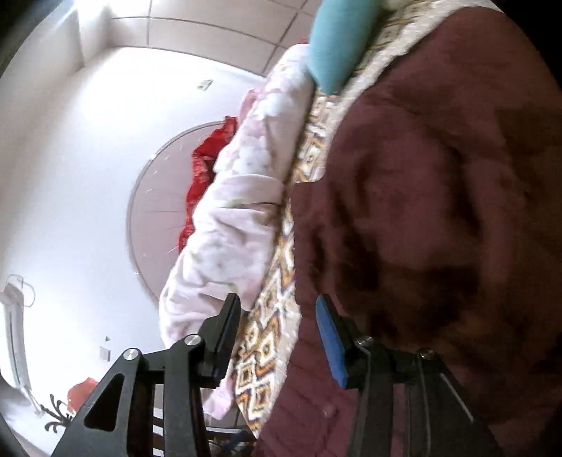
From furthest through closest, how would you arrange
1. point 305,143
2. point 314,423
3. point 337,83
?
point 305,143 > point 337,83 > point 314,423

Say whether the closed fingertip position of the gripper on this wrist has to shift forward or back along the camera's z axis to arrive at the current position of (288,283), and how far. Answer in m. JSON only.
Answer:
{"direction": "forward", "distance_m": 0.323}

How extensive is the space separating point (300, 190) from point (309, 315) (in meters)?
0.182

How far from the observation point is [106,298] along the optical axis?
100.1cm

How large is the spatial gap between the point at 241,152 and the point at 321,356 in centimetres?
58.2

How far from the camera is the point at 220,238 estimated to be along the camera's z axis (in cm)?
57.9

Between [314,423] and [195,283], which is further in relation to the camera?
[195,283]

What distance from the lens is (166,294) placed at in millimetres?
637

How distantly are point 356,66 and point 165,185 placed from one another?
1232 millimetres

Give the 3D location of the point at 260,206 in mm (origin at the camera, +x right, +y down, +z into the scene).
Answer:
(-45, -98, 584)

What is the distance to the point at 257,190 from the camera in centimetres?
58.4

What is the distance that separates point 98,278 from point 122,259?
8.63 inches

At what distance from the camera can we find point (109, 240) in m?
1.054

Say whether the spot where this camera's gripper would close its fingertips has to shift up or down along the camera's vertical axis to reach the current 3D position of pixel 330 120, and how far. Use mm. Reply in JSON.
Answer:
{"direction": "up", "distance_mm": 357}

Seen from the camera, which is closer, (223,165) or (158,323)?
(223,165)

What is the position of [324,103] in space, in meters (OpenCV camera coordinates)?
(0.152, -0.454, 0.588)

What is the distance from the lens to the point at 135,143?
1193 millimetres

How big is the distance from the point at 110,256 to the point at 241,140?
109.2 cm

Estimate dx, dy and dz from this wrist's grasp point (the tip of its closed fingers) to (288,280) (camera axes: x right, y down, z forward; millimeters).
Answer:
(23, 45, 327)

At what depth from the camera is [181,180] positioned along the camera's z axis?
1252 mm

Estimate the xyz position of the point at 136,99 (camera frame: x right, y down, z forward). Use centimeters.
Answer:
(-118.0, -120.3, 122.3)

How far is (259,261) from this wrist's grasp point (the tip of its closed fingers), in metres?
0.454

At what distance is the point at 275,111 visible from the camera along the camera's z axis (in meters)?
0.618

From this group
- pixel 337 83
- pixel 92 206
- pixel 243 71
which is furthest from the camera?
pixel 243 71

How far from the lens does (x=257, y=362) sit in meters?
0.474

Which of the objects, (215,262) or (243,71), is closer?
(215,262)

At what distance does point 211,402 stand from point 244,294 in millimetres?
395
